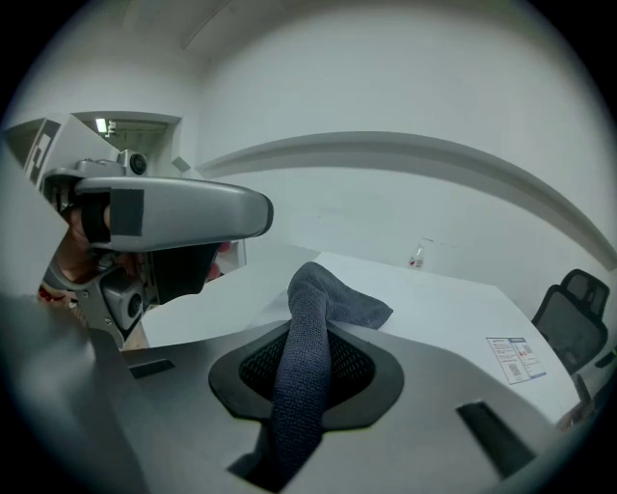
### I want the one farther from the camera, the spot at 281,154 or the spot at 232,298.
1: the spot at 281,154
2: the spot at 232,298
1

### is the spot at 403,159 nearer to camera compared to the spot at 314,223
1: No
2: Yes
2

### I wonder if the spot at 291,226 is further away from the camera than the spot at 434,213.
1: Yes
2: No
1

### please estimate depth for the spot at 211,127
1: 220 cm
2: 110 cm
2

